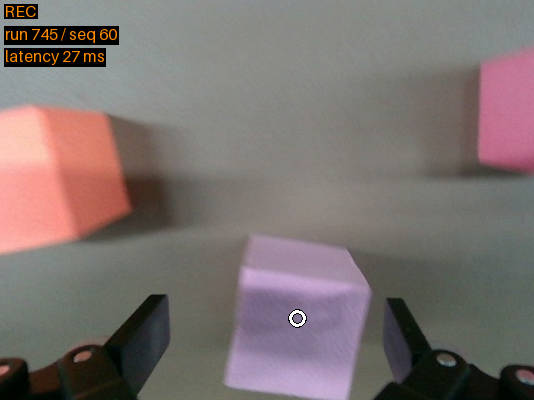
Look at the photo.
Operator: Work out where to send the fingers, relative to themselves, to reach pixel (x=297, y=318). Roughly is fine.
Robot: right: 1 cm, down: 0 cm, forward: 0 cm
